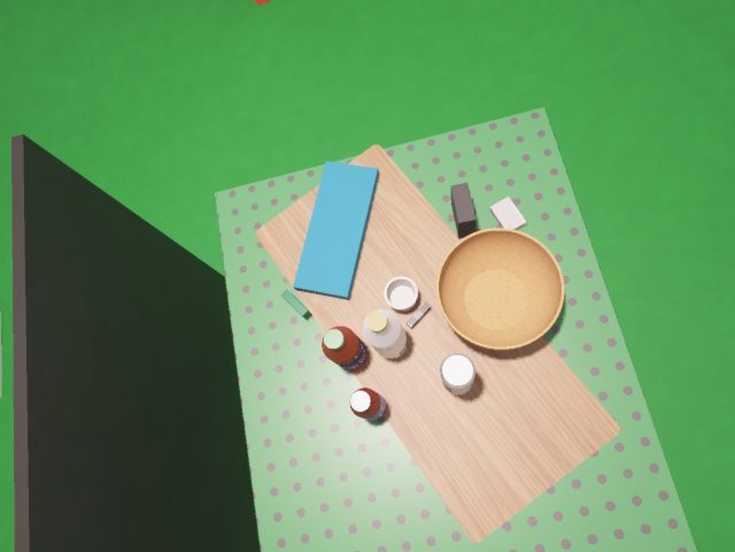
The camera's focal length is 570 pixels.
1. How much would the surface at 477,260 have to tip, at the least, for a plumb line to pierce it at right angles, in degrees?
47
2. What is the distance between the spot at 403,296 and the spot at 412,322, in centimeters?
5.4
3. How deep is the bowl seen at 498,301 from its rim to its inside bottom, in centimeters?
8.4
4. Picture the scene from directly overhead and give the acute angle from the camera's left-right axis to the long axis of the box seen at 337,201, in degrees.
77
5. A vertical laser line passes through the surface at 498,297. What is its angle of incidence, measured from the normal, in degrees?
0
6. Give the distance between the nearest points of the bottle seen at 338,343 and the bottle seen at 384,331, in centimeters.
1.3
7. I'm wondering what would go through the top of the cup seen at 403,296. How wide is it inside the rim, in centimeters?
5.1
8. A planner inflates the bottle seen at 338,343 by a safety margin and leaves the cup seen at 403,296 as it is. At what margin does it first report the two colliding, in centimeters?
7.7
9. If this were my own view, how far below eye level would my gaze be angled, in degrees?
72
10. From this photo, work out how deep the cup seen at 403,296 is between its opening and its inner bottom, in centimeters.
3.4
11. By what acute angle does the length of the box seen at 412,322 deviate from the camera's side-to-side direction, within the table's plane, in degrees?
46
